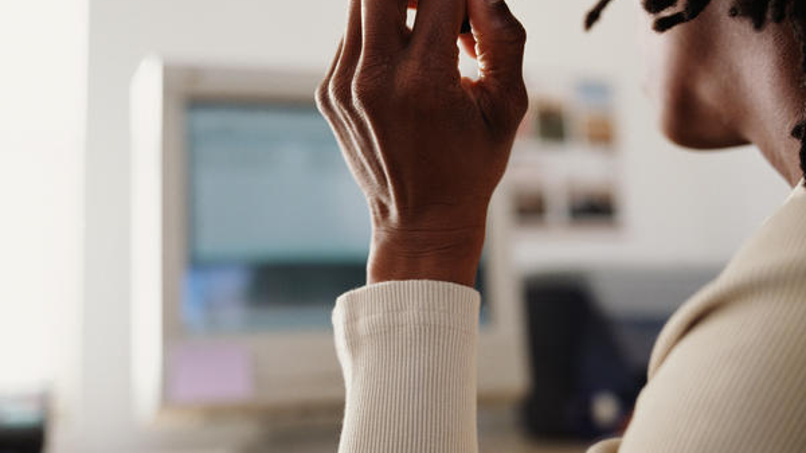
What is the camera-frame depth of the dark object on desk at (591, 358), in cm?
137.5
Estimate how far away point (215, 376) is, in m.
1.143
